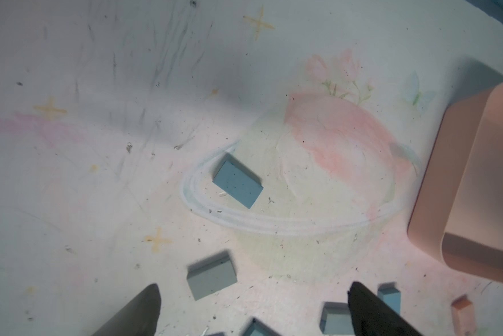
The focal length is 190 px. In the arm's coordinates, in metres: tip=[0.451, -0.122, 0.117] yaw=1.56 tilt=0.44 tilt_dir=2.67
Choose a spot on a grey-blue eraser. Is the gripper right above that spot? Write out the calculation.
Grey-blue eraser: pixel (213, 277)
Where the gripper would land: (233, 222)
Offset right in the picture ~ -0.021 m
Offset up in the picture ~ -0.048 m
Picture right, in the arm's axes = (cos(yaw), sin(yaw)) = (cos(1.56), sin(1.56)) = (0.011, 1.000)
Picture up, in the arm's axes = (-sin(yaw), cos(yaw)) = (-1.000, 0.011)
Move = offset right * picture right + offset up * picture up = -0.021 * (0.011, 1.000) + (-0.048) * (-1.000, 0.011) = (0.048, -0.022) m
New position = tip + move = (0.451, -0.122) + (0.048, -0.022) = (0.499, -0.144) m
Distance to move = sqrt(0.048**2 + (-0.022)**2) = 0.053 m
Lined up (within 0.02 m)? 0.053 >= 0.02, so no
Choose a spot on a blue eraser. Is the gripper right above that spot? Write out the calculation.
Blue eraser: pixel (232, 180)
Where the gripper would land: (233, 222)
Offset right in the picture ~ -0.001 m
Offset up in the picture ~ 0.040 m
Picture right, in the arm's axes = (cos(yaw), sin(yaw)) = (cos(1.56), sin(1.56)) = (0.011, 1.000)
Picture up, in the arm's axes = (-sin(yaw), cos(yaw)) = (-1.000, 0.011)
Move = offset right * picture right + offset up * picture up = -0.001 * (0.011, 1.000) + 0.040 * (-1.000, 0.011) = (-0.040, -0.001) m
New position = tip + move = (0.451, -0.122) + (-0.040, -0.001) = (0.411, -0.123) m
Distance to move = sqrt((-0.040)**2 + (-0.001)**2) = 0.040 m
Lined up (within 0.02 m)? 0.040 >= 0.02, so no
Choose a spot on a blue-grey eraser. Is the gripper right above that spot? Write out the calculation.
Blue-grey eraser: pixel (335, 324)
Where the gripper would land: (233, 222)
Offset right in the picture ~ 0.116 m
Offset up in the picture ~ -0.120 m
Picture right, in the arm's axes = (cos(yaw), sin(yaw)) = (cos(1.56), sin(1.56)) = (0.011, 1.000)
Picture up, in the arm's axes = (-sin(yaw), cos(yaw)) = (-1.000, 0.011)
Move = offset right * picture right + offset up * picture up = 0.116 * (0.011, 1.000) + (-0.120) * (-1.000, 0.011) = (0.121, 0.115) m
New position = tip + move = (0.451, -0.122) + (0.121, 0.115) = (0.572, -0.007) m
Distance to move = sqrt(0.121**2 + 0.115**2) = 0.167 m
Lined up (within 0.02 m)? 0.167 >= 0.02, so no
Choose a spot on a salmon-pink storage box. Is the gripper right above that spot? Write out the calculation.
Salmon-pink storage box: pixel (472, 219)
Where the gripper would land: (233, 222)
Offset right in the picture ~ 0.311 m
Offset up in the picture ~ -0.015 m
Picture right, in the arm's axes = (cos(yaw), sin(yaw)) = (cos(1.56), sin(1.56)) = (0.011, 1.000)
Picture up, in the arm's axes = (-sin(yaw), cos(yaw)) = (-1.000, 0.011)
Move = offset right * picture right + offset up * picture up = 0.311 * (0.011, 1.000) + (-0.015) * (-1.000, 0.011) = (0.018, 0.311) m
New position = tip + move = (0.451, -0.122) + (0.018, 0.311) = (0.469, 0.189) m
Distance to move = sqrt(0.018**2 + 0.311**2) = 0.312 m
Lined up (within 0.02 m)? 0.312 >= 0.02, so no
